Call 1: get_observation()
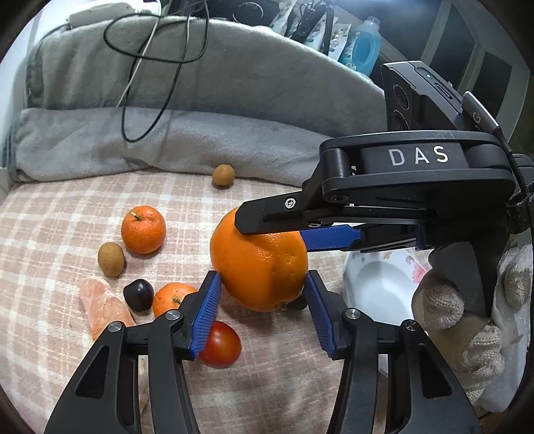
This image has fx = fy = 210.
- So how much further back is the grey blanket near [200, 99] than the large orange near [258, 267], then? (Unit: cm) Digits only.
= 11.7
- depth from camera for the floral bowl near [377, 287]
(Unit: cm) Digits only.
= 20.5
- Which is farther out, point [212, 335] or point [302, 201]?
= point [212, 335]
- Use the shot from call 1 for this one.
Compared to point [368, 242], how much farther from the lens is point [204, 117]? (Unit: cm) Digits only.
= 9.2
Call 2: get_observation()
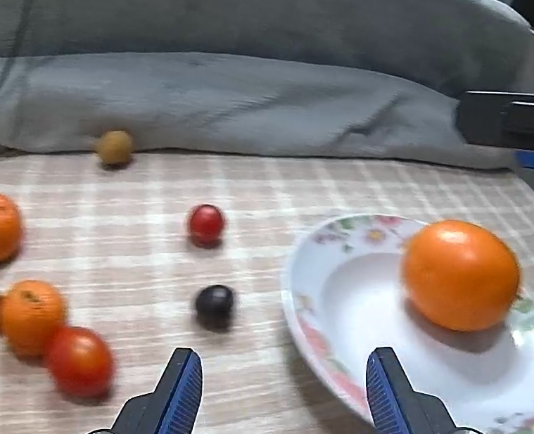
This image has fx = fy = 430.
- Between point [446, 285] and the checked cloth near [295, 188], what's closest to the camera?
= point [446, 285]
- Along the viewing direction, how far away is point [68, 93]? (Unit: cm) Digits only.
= 29.9
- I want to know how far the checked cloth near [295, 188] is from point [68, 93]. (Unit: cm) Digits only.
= 19.8
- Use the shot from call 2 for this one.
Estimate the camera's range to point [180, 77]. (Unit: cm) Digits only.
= 34.1
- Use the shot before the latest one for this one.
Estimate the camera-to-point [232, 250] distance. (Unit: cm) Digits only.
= 11.7
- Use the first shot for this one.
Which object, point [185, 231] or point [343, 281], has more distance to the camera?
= point [185, 231]
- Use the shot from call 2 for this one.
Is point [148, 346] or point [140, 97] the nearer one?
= point [148, 346]
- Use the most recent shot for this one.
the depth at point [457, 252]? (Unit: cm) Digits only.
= 22.6
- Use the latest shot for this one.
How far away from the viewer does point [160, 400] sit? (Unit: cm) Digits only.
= 9.1
